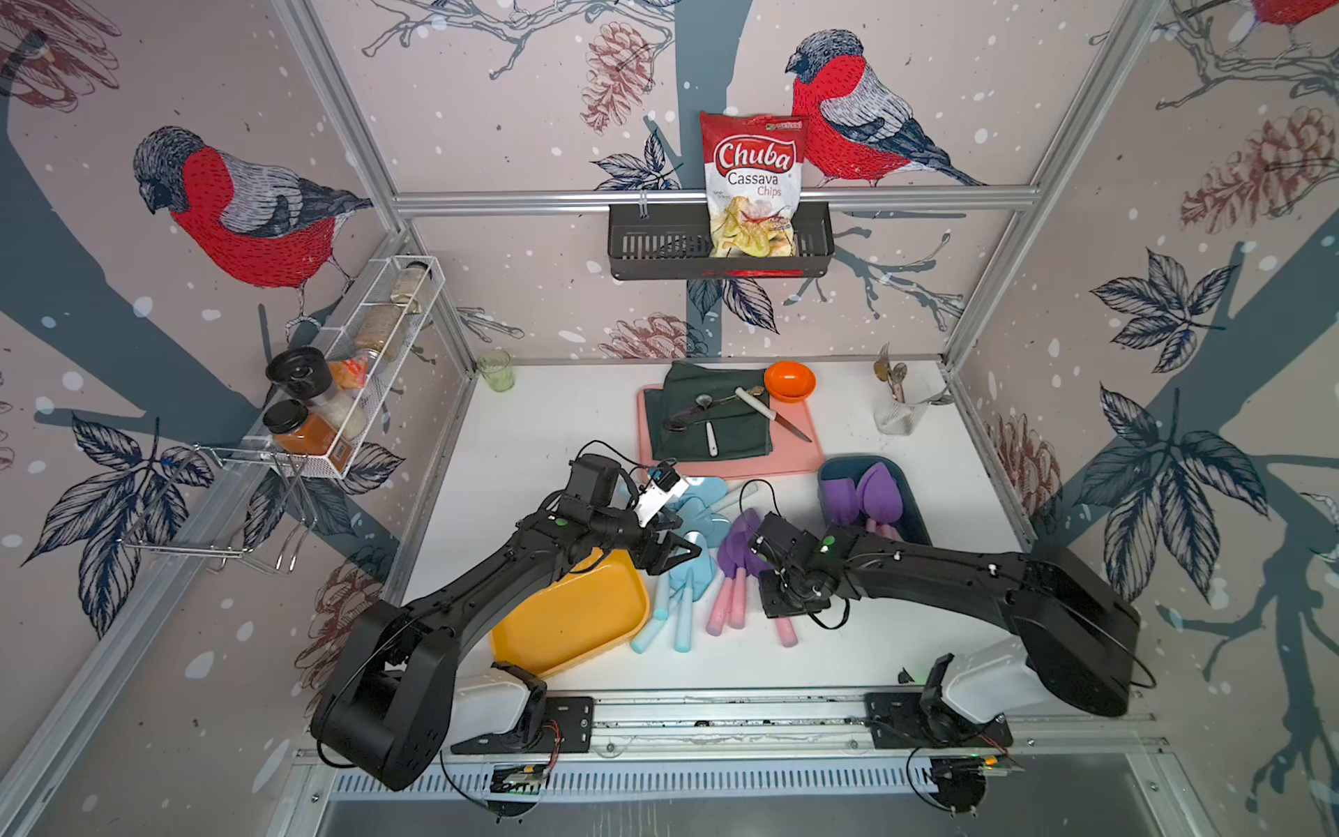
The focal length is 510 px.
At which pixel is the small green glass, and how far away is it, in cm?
(495, 365), 118.6 cm
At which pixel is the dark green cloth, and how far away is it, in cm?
(698, 416), 112.1 cm
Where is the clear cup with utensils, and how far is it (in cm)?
(891, 412), 103.3 cm
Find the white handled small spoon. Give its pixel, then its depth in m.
(711, 439), 1.073 m
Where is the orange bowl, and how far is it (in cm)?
(784, 381), 113.1 cm
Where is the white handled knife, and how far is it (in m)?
(743, 395), 1.139 m
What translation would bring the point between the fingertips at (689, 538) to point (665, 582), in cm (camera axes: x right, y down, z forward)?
-4.0, 8.8, 5.1
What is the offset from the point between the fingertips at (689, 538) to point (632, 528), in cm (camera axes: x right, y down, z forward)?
-8.3, -3.5, -7.7
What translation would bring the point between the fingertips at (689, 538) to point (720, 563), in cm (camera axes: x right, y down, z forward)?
5.7, 7.2, 9.7
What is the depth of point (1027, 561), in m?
0.476
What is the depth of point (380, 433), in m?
0.954
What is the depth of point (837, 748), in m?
0.731
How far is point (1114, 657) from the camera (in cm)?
44.1
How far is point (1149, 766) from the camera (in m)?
0.714
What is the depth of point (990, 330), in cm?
115.1
